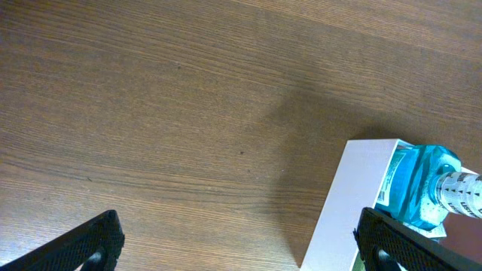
I need to point straight at the box at x=332, y=252. How much left/right, how much up/down, in cm?
Answer: 10.7 cm right and 17.6 cm down, roughly.
How big is the sideways gap from the hand to the small Listerine bottle at x=427, y=190, and which way, in cm?
Answer: From here, 15.9 cm right.
Robot self-check: advance 22 cm in gripper direction; still short of the small Listerine bottle at x=427, y=190? (yes/no)
Answer: No.
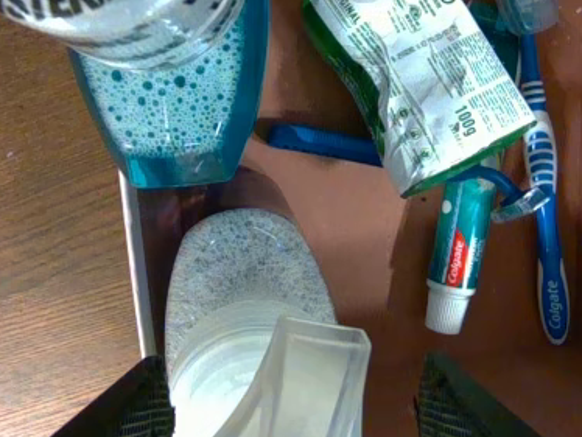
How big is the sideways gap from the hand to the toothbrush at x=540, y=140, and which way, in cm?
Answer: From here, 10.8 cm right.
Robot self-check: advance 35 cm in gripper direction; still short of the toothbrush at x=540, y=140? (yes/no)
Answer: No.
